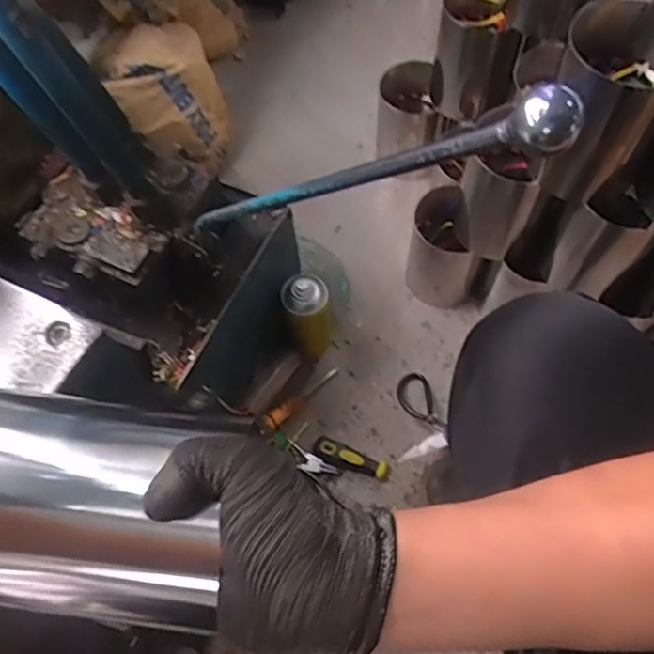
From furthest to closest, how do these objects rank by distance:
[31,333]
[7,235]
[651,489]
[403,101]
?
[403,101] → [7,235] → [31,333] → [651,489]

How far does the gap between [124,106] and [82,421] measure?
28.58 inches

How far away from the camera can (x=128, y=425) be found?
1.158 ft

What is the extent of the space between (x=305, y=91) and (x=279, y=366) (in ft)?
1.961

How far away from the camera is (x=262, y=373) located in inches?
33.87

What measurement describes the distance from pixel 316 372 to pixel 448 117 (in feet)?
1.484

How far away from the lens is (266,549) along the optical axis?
26.4 centimetres

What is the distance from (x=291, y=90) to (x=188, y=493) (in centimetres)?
105.5

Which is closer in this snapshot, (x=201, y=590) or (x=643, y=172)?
(x=201, y=590)

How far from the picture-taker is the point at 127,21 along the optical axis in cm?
96.6

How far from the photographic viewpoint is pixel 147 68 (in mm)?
946

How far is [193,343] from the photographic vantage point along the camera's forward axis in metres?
0.666

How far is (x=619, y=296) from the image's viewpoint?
0.791m

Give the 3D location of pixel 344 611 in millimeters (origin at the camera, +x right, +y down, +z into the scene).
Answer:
(8, 128, 269)

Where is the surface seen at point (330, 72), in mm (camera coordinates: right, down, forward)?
(6, -498, 1170)

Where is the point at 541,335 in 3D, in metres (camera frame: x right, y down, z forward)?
(0.150, 0.006, 0.417)

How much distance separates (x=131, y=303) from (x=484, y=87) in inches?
24.11

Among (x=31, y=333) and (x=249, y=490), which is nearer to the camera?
(x=249, y=490)

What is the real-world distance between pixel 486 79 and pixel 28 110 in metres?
0.643

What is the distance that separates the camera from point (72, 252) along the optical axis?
0.609 m

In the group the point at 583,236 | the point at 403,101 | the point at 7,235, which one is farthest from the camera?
the point at 403,101

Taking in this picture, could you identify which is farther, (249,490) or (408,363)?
(408,363)

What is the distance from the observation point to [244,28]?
1.237 m
